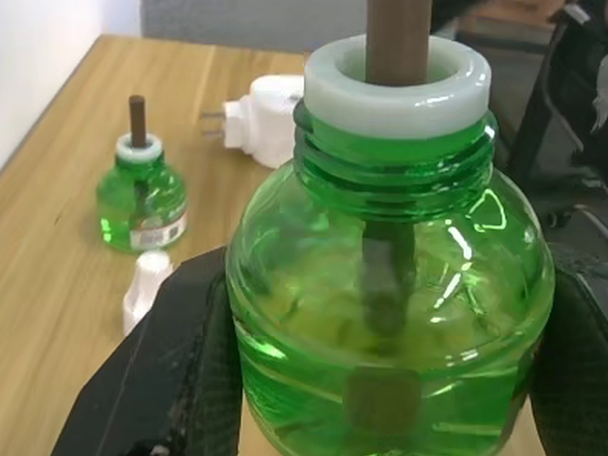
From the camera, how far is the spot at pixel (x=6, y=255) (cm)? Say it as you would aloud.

Thirty-one centimetres.

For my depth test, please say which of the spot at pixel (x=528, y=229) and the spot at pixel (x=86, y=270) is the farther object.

The spot at pixel (x=86, y=270).

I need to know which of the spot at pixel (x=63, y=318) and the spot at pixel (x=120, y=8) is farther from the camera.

The spot at pixel (x=120, y=8).

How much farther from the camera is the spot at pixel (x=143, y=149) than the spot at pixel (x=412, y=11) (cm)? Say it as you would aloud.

Twenty-three centimetres.

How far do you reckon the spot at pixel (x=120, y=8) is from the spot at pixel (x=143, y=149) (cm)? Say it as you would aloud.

Thirty-nine centimetres.

